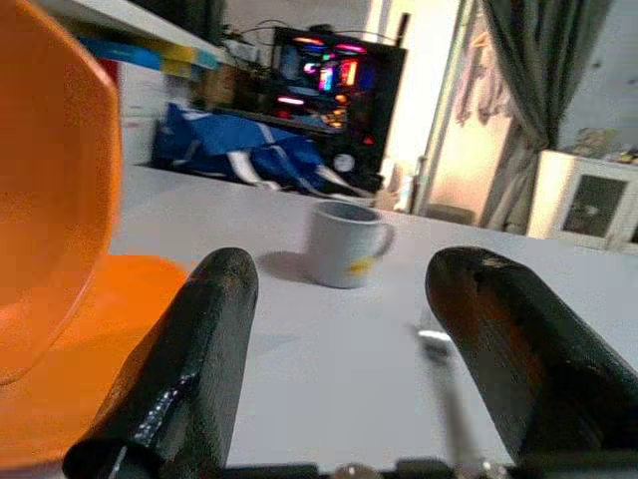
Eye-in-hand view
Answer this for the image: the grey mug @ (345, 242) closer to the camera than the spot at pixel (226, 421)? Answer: No
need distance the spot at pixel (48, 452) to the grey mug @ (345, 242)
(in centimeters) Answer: Best guess: 29.1 cm.
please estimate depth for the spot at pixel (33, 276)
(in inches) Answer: It's roughly 7.9 in from the lens.
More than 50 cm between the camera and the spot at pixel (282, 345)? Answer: No
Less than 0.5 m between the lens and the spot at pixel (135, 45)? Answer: No
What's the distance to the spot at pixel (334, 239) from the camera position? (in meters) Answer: About 0.417 m.
